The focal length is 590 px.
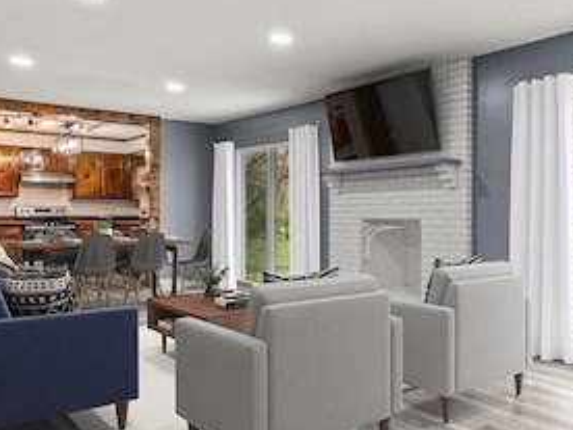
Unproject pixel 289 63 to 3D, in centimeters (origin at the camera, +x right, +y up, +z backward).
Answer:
(7, 144, -574)

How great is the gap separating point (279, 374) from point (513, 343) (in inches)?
70.5

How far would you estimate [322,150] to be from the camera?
7164 mm

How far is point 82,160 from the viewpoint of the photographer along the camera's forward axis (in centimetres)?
1119

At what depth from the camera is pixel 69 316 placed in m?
3.17

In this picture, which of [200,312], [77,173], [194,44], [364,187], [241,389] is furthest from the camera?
[77,173]

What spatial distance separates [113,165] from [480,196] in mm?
7998

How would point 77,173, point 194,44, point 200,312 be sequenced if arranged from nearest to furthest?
point 200,312 → point 194,44 → point 77,173

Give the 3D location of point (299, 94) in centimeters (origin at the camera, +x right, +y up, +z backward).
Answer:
(21, 143, -714)

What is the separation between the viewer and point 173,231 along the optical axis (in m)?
9.30

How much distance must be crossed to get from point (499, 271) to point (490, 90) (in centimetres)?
210

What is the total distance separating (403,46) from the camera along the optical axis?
4984 millimetres

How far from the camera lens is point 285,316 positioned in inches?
99.6

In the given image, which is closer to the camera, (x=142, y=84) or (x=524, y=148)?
(x=524, y=148)

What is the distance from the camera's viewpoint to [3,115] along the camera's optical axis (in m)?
9.48

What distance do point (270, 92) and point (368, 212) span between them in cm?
192

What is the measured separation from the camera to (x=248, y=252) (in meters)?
8.99

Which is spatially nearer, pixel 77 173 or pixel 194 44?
pixel 194 44

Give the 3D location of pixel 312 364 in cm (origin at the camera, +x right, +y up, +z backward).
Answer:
(13, -66, -261)

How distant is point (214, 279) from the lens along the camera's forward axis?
5.16m

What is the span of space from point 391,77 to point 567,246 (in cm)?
250

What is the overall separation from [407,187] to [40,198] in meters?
7.31
